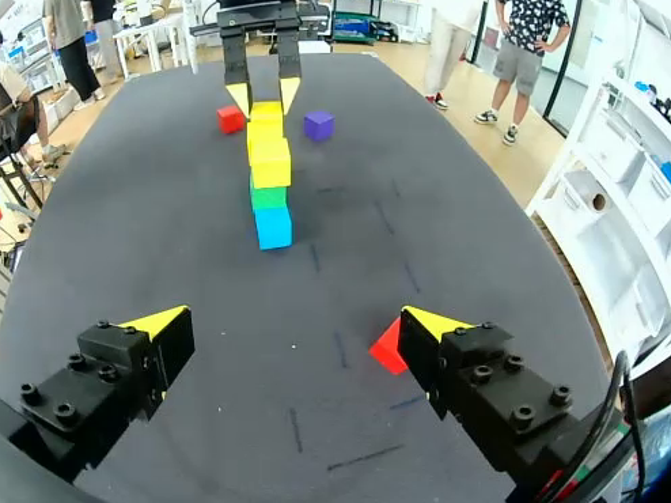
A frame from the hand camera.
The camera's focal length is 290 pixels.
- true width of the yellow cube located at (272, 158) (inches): 1
